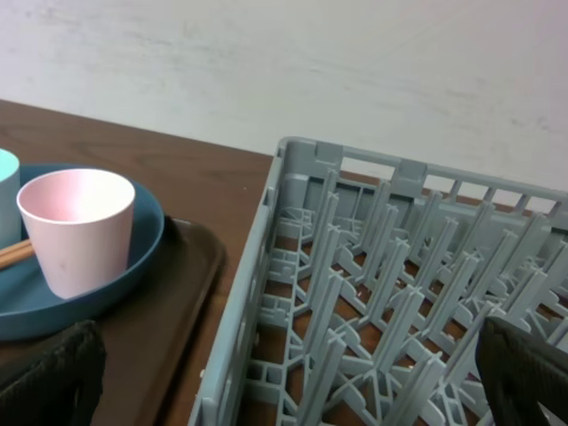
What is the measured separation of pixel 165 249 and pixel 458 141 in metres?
0.46

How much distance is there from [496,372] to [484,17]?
55.0 cm

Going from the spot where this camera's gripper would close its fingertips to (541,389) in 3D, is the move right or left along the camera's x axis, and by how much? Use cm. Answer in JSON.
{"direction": "right", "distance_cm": 5.0}

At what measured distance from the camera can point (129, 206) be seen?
273 mm

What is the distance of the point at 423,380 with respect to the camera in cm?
21.4

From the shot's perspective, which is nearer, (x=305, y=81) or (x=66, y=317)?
(x=66, y=317)

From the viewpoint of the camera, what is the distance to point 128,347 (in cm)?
27.3

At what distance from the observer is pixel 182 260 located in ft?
1.18

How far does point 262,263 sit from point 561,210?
0.36m

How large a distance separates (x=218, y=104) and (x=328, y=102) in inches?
6.71

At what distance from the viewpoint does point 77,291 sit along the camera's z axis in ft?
0.93

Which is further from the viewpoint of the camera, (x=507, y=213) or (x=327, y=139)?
(x=327, y=139)

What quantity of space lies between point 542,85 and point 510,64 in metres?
0.06

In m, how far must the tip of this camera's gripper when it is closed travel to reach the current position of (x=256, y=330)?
0.21

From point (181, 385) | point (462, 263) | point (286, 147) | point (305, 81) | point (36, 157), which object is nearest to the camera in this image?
point (181, 385)

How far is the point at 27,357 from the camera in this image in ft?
0.24

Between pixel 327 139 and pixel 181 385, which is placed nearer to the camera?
pixel 181 385

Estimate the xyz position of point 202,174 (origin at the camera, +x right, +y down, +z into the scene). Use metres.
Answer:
(-0.111, -0.053, 0.528)

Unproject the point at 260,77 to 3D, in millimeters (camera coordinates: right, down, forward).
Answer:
(-34, -202, 570)

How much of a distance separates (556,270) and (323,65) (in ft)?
1.27

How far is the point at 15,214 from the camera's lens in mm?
290

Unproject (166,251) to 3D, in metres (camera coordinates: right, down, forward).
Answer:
(-0.113, 0.037, 0.368)

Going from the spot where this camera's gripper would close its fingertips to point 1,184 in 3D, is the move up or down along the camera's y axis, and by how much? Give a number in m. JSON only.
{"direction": "up", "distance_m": 0.055}

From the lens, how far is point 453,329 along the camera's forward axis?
333 millimetres

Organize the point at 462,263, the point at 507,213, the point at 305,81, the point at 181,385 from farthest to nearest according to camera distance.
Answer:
the point at 305,81
the point at 507,213
the point at 462,263
the point at 181,385

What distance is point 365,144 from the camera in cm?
59.9

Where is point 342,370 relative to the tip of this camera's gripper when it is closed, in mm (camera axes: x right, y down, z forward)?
(43, 78, 178)
